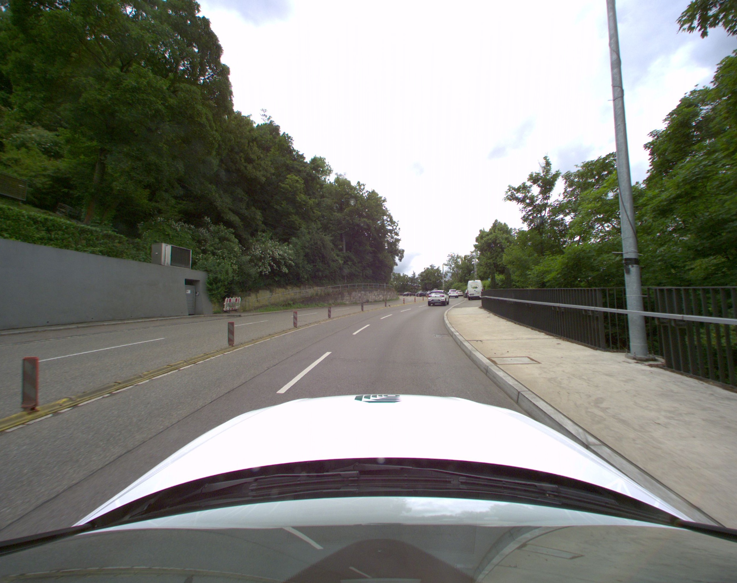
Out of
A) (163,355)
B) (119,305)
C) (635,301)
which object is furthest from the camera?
(119,305)

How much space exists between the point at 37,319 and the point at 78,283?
1.95 m

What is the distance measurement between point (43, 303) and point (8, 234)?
272 cm

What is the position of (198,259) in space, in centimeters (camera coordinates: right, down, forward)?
(-1224, -206, 1923)

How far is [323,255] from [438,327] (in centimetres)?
2256

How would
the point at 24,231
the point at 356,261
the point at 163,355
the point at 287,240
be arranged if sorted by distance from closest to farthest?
the point at 163,355
the point at 24,231
the point at 287,240
the point at 356,261

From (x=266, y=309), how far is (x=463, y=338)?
55.6 ft

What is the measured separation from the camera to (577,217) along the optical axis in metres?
9.53

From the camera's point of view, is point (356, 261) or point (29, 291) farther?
point (356, 261)

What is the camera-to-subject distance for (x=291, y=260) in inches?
1045

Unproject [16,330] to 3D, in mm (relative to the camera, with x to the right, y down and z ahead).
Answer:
(-12277, 1372, 9489)

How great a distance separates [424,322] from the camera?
532 inches

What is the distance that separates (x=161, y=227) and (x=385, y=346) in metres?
19.1

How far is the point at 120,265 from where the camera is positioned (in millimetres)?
13424

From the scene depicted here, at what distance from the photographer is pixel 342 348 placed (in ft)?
24.7

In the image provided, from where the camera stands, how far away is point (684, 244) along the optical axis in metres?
6.81

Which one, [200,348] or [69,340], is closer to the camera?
[200,348]

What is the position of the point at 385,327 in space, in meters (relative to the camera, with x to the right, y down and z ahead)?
(0.50, 1.60, 11.88)

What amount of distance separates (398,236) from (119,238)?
42891mm

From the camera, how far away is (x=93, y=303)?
12.1 metres

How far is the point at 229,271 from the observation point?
20.3 m

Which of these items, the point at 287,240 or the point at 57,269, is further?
the point at 287,240

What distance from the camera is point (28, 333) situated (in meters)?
9.30
